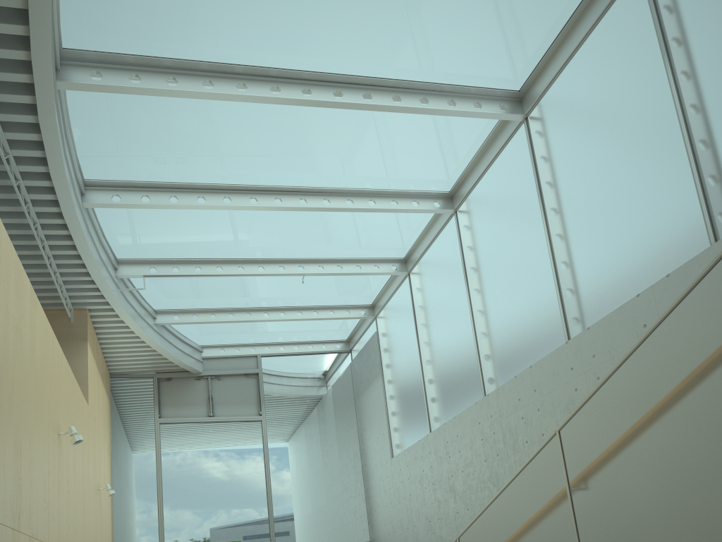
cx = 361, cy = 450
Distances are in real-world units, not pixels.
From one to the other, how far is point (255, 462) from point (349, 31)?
7708 mm

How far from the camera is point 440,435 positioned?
854 centimetres

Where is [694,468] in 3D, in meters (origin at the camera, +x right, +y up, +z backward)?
(1.41, -0.08, -2.53)

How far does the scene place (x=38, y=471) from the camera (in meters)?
4.89

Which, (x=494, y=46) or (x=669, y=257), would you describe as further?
(x=494, y=46)

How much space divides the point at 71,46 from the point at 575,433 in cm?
499

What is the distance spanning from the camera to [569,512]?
132 inches

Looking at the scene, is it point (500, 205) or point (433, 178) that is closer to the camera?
point (500, 205)

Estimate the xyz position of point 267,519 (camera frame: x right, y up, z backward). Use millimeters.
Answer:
(-1772, -1299, -11359)

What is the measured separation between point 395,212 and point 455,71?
2.02m

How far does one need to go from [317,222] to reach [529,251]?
305 centimetres

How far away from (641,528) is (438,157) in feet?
18.8

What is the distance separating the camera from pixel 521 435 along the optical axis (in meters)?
6.56

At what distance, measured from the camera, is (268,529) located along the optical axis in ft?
37.1

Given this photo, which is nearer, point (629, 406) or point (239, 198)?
point (629, 406)

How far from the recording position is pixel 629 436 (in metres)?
2.88

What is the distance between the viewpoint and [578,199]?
555cm

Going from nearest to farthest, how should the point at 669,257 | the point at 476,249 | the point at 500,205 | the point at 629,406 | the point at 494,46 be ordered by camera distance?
the point at 629,406, the point at 669,257, the point at 494,46, the point at 500,205, the point at 476,249

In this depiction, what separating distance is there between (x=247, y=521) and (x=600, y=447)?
8.93 m

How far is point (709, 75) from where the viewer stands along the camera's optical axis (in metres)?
4.18

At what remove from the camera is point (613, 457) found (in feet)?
9.84

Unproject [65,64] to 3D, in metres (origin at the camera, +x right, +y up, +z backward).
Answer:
(-2.44, 3.18, -4.94)

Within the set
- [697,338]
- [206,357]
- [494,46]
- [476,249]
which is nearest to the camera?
[697,338]
